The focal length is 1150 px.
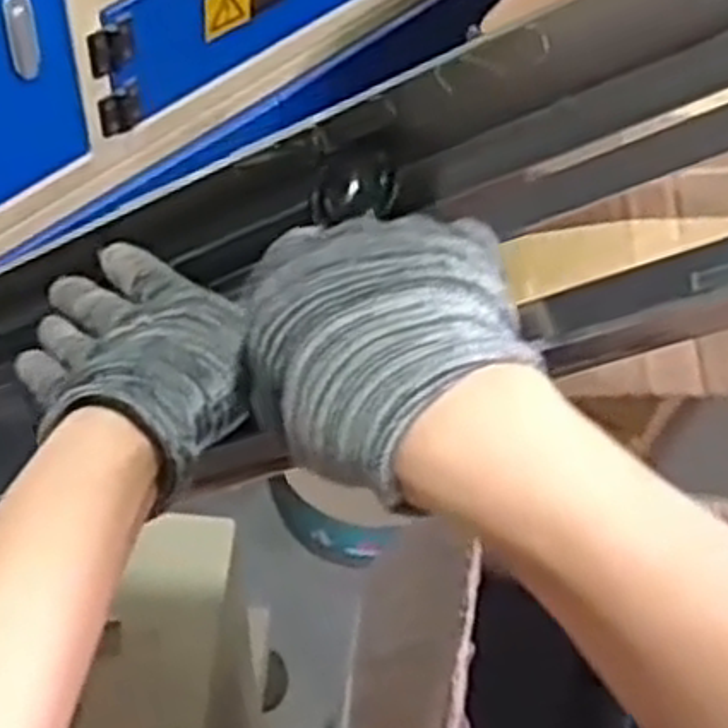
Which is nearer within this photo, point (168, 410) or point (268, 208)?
point (168, 410)

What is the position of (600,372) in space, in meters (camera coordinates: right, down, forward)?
(0.079, 0.003, 0.394)

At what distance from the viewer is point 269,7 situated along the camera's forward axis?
1.201 m

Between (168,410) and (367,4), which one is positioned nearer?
(168,410)

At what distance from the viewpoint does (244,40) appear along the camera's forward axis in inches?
47.32

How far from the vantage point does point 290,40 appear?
4.137ft

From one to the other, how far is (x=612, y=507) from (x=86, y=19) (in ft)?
2.790

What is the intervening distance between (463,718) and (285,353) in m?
0.330

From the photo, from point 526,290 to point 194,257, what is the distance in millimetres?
152

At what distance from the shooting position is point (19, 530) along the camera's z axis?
349 mm

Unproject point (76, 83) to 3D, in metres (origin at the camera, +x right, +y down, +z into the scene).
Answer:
(-0.268, -0.263, 1.052)

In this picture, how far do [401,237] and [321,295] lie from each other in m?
0.040

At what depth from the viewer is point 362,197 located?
18.84 inches

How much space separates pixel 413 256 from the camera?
35.5 cm

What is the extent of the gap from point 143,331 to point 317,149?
12.6 cm

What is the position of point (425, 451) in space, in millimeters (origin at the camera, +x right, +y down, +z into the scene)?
(16, 23, 310)

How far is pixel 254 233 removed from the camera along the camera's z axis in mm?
488

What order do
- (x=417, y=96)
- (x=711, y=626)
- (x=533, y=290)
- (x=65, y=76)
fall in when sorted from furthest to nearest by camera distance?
(x=65, y=76) > (x=417, y=96) > (x=533, y=290) > (x=711, y=626)

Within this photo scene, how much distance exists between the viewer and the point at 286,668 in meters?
1.530

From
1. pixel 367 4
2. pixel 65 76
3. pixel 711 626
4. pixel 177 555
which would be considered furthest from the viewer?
pixel 367 4

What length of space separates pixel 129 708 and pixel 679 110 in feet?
1.932

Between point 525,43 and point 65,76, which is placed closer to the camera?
point 525,43

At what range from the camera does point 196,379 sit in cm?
39.0
